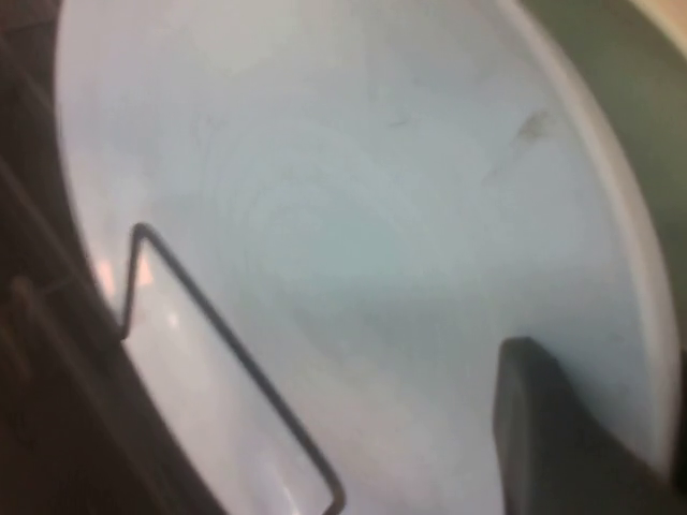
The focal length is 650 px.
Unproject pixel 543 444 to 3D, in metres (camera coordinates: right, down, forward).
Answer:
(0.025, 0.022, 0.079)

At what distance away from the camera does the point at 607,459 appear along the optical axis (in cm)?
7.6

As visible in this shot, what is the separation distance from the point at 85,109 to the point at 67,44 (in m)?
0.02

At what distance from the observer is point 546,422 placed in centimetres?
8.5

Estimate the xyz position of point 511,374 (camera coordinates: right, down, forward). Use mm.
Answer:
(29, 18, 108)

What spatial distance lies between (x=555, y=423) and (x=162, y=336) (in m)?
0.16

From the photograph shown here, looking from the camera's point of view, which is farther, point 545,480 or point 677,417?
point 677,417

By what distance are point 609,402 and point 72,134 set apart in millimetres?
160

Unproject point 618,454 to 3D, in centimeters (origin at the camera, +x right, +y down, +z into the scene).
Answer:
(3.3, 2.2, 7.7)

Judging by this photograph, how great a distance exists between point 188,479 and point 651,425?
6.39 inches

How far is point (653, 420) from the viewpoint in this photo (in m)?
0.10

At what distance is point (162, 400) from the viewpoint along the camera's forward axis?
0.22m

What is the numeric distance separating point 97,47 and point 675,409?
6.01 inches

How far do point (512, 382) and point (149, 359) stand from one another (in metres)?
0.15

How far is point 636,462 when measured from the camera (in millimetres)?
76

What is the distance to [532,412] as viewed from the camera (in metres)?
0.09

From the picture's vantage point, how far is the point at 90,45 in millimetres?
168

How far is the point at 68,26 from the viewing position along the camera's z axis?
0.17 meters

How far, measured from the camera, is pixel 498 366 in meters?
0.12
